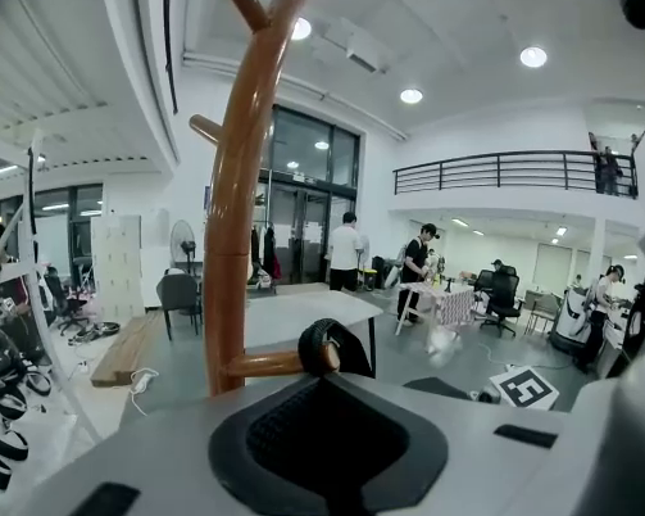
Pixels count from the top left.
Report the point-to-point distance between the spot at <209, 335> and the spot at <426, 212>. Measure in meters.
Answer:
About 6.46 m apart.
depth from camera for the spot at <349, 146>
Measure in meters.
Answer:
Looks like 5.47 m.
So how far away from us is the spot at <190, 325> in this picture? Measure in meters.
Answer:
Roughly 2.28 m from the viewpoint.
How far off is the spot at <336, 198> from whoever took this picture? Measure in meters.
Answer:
That's 5.38 m.
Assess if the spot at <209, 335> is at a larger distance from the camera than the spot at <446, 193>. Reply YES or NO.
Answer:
NO.
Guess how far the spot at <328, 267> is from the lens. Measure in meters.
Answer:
Estimated at 5.23 m.
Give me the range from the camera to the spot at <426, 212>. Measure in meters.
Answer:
Its depth is about 5.51 m.
